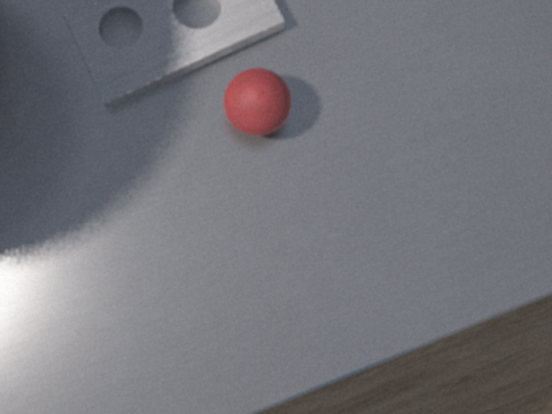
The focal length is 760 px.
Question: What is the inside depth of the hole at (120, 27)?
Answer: About 0.01 meters.

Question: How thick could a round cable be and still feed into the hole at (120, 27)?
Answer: About 0.03 meters.

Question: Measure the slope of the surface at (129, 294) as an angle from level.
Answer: About 0°.

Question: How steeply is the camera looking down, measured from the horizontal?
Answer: About 83°.

